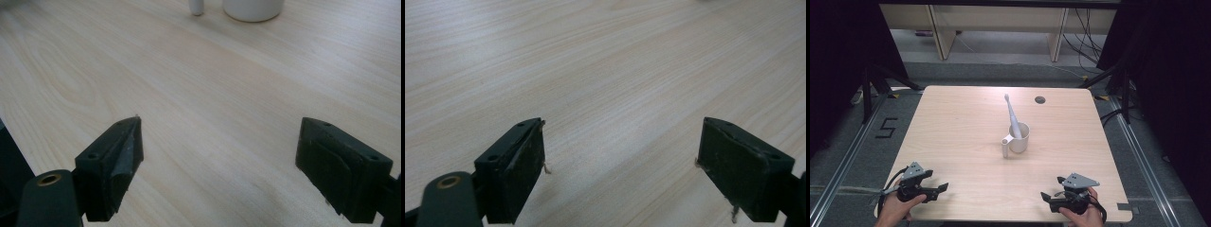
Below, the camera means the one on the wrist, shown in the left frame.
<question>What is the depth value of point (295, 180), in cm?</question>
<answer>13.1 cm</answer>
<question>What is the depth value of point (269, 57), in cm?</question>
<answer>19.7 cm</answer>
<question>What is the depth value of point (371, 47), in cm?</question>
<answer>19.2 cm</answer>
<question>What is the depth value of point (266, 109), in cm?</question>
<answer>16.3 cm</answer>
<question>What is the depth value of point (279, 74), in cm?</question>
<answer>18.3 cm</answer>
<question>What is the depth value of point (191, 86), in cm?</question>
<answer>18.4 cm</answer>
